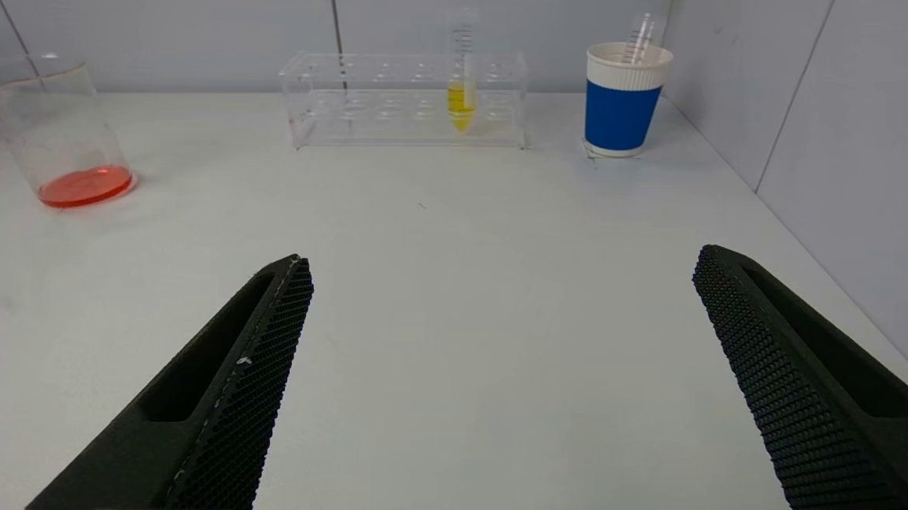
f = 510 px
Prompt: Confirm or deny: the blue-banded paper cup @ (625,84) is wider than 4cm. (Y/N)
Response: Y

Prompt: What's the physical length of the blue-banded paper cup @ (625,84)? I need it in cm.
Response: 8.9cm

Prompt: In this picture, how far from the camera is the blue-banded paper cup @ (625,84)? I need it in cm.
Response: 45.0cm

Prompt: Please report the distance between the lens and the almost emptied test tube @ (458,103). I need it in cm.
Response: 50.1cm

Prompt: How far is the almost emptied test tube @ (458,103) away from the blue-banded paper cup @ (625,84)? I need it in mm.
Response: 158mm

